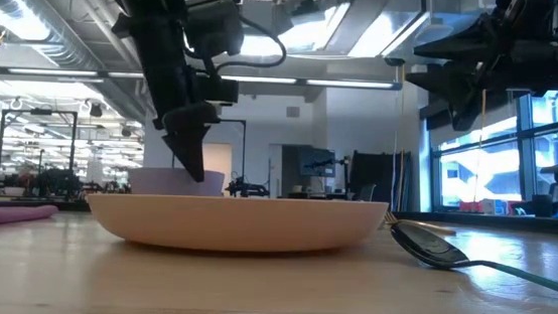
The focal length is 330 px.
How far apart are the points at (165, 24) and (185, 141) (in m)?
0.14
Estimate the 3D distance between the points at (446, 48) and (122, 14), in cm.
37.8
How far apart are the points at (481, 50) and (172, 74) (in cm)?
34.3
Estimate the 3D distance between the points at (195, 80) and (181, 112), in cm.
8.3
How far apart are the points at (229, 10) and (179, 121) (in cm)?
15.6
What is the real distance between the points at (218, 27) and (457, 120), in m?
0.33
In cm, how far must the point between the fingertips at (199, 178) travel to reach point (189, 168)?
2.5
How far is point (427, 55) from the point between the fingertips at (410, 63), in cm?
2.5
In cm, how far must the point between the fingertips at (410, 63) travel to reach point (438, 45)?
3.6
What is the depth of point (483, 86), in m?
0.40
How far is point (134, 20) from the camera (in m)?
0.38
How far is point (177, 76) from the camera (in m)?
0.40
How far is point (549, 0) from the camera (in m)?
0.31
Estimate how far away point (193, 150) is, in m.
0.42
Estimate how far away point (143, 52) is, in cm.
39.0
